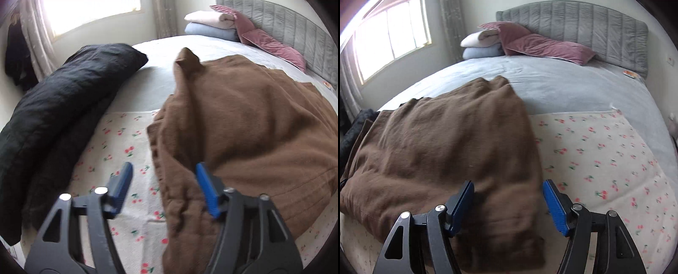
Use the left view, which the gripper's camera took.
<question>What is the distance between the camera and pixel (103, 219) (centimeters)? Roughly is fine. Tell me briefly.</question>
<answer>The distance from the camera to pixel (103, 219) is 5 cm.</answer>
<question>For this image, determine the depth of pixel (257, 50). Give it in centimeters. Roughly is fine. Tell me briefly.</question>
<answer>The camera sees pixel (257, 50) at a depth of 70 cm.</answer>
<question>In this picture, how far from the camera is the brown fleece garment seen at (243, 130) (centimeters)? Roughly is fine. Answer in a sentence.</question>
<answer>The distance from the camera to the brown fleece garment seen at (243, 130) is 12 cm.</answer>
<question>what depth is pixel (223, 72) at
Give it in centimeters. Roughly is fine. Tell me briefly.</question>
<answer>Pixel (223, 72) appears at a camera distance of 19 cm.</answer>
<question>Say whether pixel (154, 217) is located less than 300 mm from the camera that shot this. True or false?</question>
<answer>true</answer>
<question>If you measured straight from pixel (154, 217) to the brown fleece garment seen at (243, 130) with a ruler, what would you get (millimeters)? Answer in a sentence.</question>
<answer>Measured in 3D, the distance from pixel (154, 217) to the brown fleece garment seen at (243, 130) is 126 mm.</answer>
